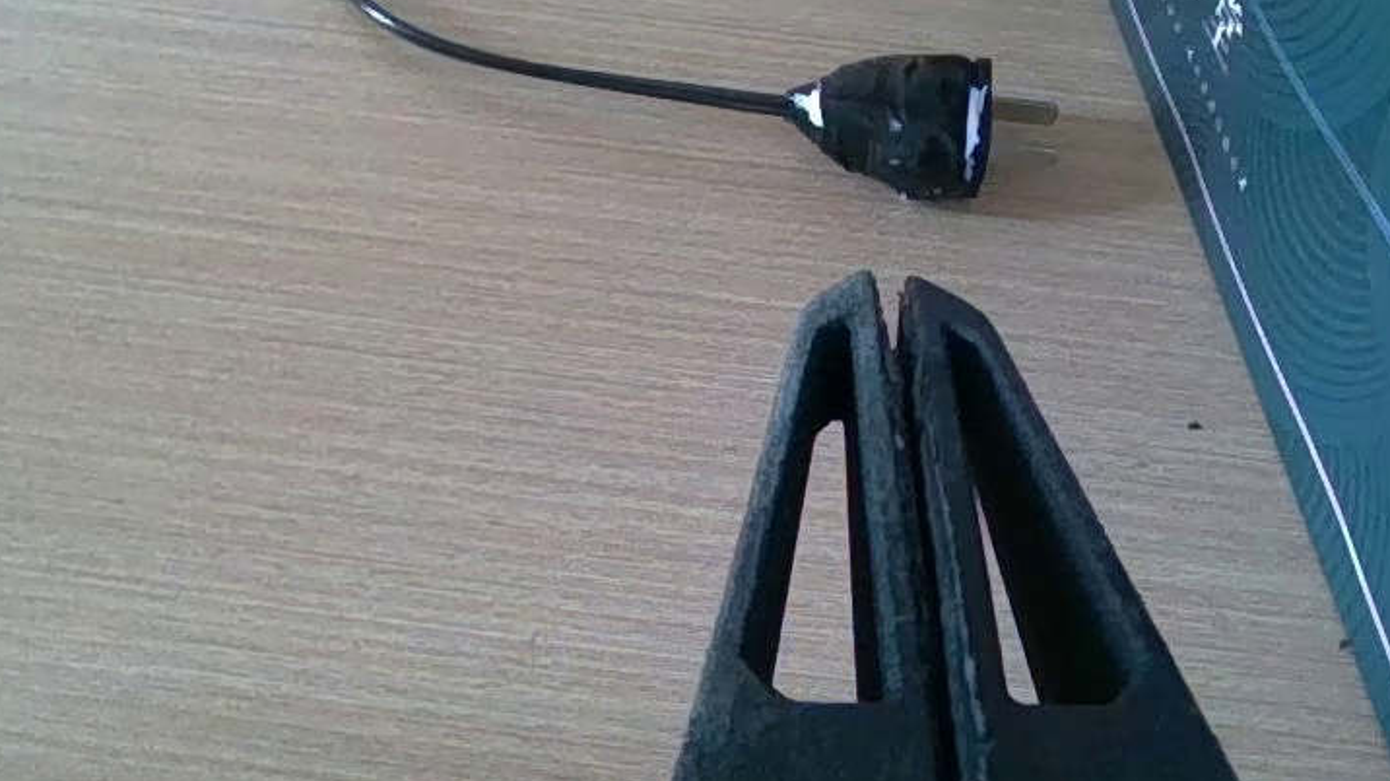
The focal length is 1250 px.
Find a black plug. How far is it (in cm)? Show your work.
Location: (905, 111)
Edges: (922, 55), (922, 199)
Size in pixels = 199 - 55 = 144 px
Real size ~ 3.1 cm
Depth = focal length * real size / size in pixels = 1250 * 3.1 / 144 = 26.9 cm
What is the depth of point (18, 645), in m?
0.226
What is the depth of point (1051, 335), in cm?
27.0
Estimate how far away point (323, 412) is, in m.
0.251
